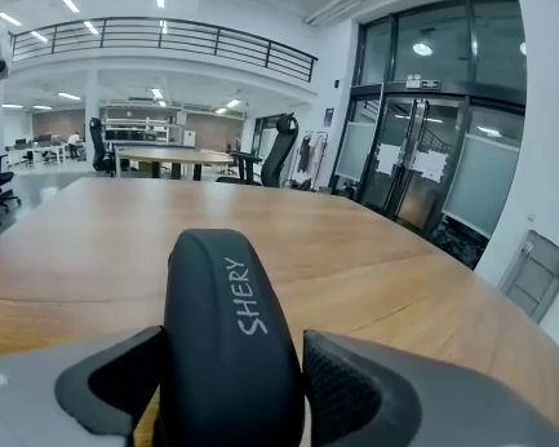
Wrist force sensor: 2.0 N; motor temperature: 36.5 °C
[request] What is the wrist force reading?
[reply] The wrist force reading is 2.0 N.
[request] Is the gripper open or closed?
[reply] Closed around an object
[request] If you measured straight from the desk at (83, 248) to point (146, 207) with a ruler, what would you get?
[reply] approx 15.6 cm
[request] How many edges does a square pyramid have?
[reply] A square pyramid has eight edges.
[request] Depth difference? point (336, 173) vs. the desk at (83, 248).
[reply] Point (336, 173) is farther by 454.5 cm.
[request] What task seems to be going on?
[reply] Handling a black case over a table
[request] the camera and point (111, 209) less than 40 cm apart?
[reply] Yes
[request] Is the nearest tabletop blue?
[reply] No, the nearest tabletop is brown wood.
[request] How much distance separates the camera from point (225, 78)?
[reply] Estimated at 370.2 cm.
